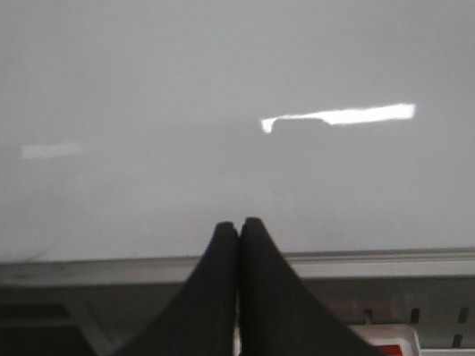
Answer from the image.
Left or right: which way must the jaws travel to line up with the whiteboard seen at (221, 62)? Left.
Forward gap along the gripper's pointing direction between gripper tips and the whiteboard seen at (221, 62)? Around 0.200 m forward.
